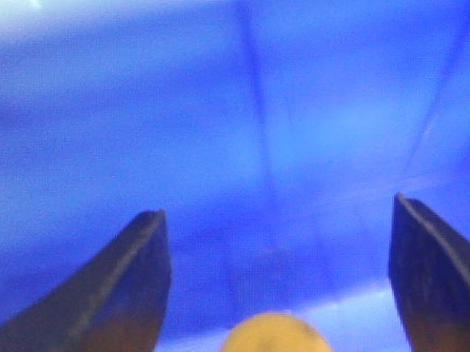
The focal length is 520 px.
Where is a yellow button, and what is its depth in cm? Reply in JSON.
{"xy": [273, 339], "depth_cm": 17.7}
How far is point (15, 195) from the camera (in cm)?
19.2
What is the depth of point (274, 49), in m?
0.157
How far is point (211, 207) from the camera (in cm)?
23.9
